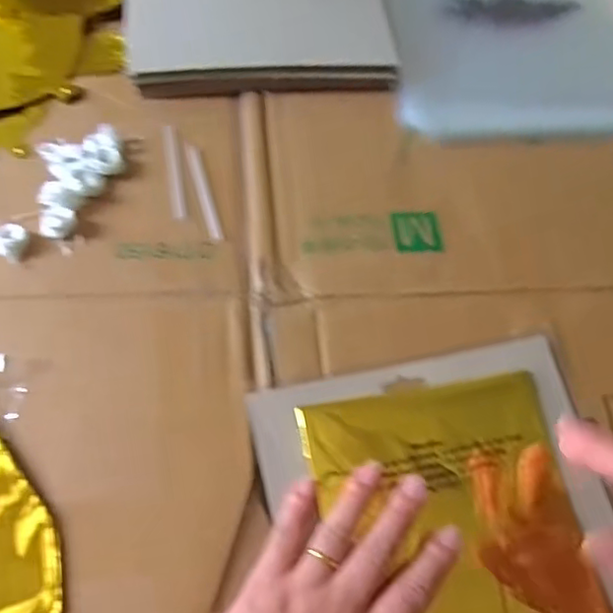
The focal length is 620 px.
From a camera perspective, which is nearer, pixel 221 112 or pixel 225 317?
pixel 225 317

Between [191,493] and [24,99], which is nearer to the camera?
[191,493]

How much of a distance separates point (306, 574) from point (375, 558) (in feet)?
0.118

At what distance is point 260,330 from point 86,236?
135 millimetres

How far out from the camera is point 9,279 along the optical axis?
38.2 cm

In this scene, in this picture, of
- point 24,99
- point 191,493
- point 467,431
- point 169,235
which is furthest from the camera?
point 24,99

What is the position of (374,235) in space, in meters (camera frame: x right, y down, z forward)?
(0.045, -0.048, 0.437)

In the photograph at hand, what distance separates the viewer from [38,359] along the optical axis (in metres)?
0.359

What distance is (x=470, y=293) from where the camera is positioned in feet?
1.406

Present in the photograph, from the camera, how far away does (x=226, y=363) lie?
37.7 centimetres

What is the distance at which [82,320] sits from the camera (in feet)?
1.228

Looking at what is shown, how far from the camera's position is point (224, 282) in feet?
1.323

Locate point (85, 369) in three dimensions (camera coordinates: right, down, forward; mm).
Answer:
(-133, 37, 359)

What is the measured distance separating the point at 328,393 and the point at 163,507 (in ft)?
0.387

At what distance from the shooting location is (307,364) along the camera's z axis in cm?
38.5

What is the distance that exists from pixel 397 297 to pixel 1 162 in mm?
292

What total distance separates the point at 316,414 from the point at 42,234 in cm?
21.4

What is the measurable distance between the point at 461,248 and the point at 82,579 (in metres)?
0.320

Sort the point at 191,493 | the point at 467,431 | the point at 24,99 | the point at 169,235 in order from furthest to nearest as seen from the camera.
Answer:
the point at 24,99 > the point at 169,235 > the point at 467,431 > the point at 191,493

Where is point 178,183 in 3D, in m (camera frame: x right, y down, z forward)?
(-0.090, -0.085, 0.439)

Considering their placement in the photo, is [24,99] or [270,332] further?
[24,99]

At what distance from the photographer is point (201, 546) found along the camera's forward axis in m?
0.325

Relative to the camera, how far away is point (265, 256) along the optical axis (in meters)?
0.417
